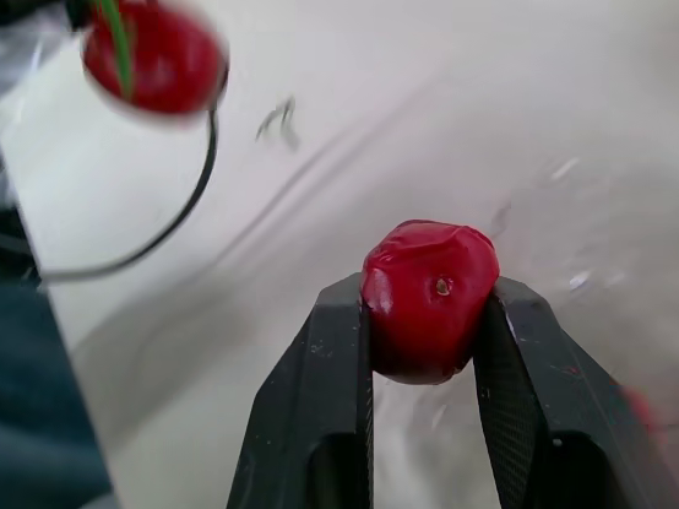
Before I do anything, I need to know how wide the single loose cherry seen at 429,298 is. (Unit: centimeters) 2.0 centimeters
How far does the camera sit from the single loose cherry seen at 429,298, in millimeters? 77 millimeters
